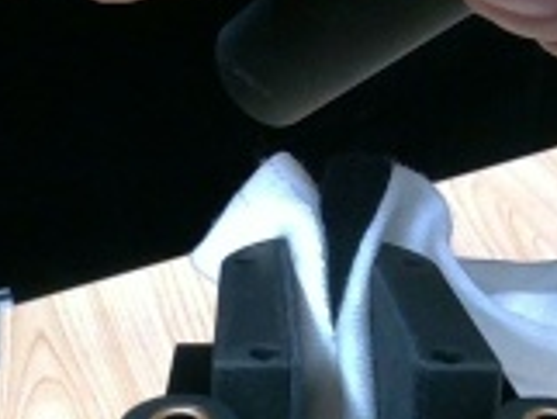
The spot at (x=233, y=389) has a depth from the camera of 9 centimeters.
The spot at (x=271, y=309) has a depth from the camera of 11 centimeters.
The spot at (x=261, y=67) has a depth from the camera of 12 centimeters.
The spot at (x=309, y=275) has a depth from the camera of 13 centimeters.
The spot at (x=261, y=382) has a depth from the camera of 9 centimeters.
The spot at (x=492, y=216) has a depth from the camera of 38 centimeters.
